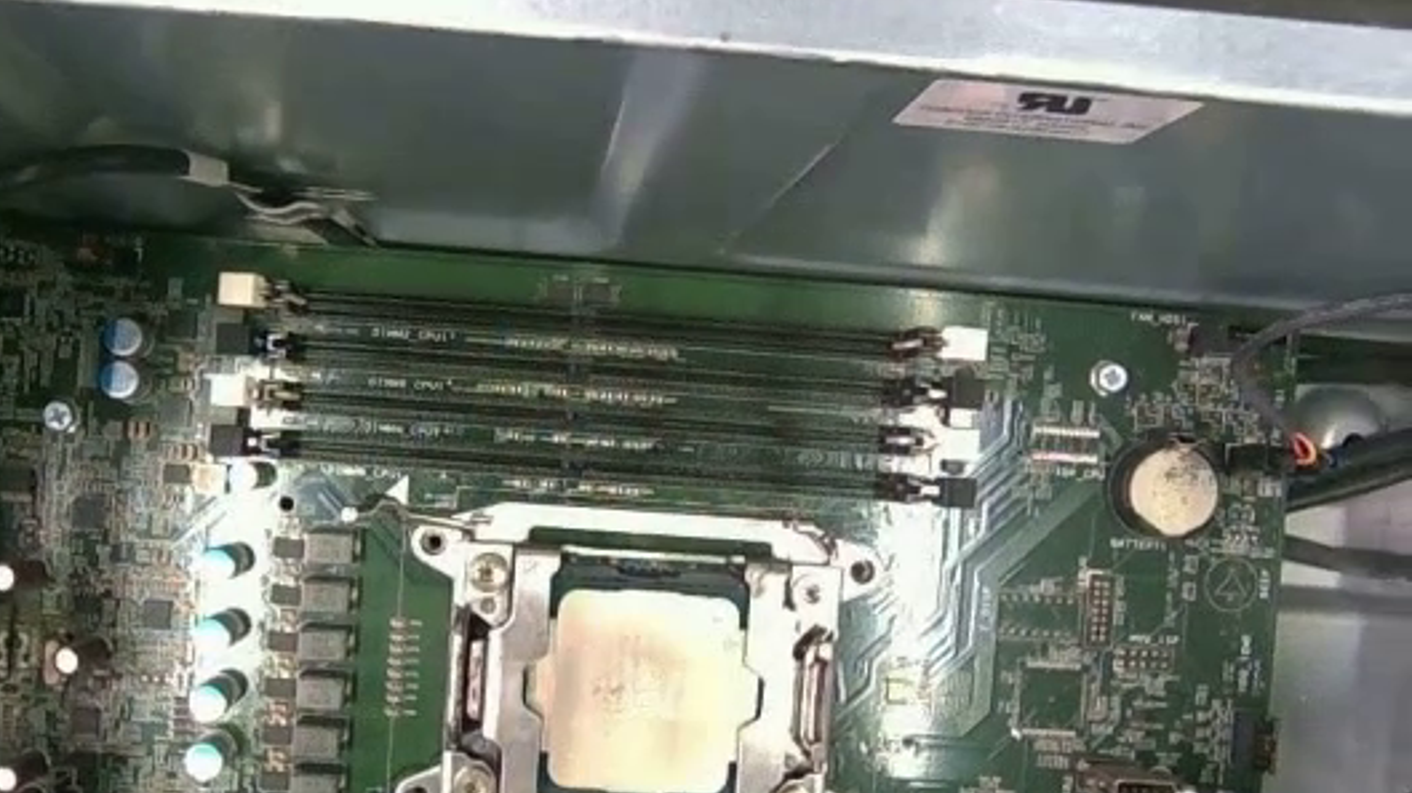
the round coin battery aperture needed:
2.4 centimeters
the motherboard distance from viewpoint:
23.6 centimeters
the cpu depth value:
22.6 centimeters
